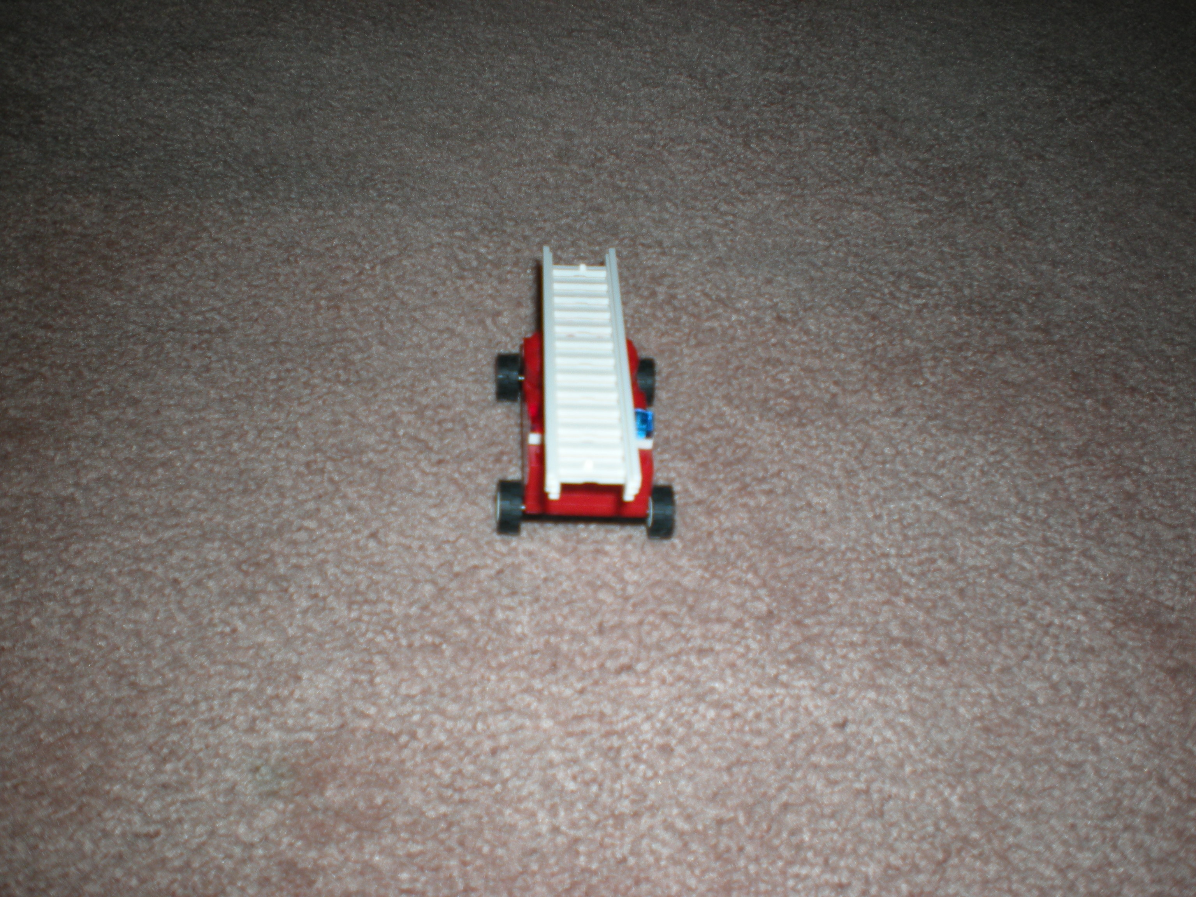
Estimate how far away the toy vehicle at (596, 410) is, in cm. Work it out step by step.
Edge pixels: (609, 250), (607, 520)
Physical size: about 7.4 cm
Size in the image = sqrt((609 - 607)^2 + (520 - 250)^2) = 270 px
Focal length: about 1310 px
Depth = focal length * physical size / size in the image = 1310 * 7.4 / 270 = 35.9 cm
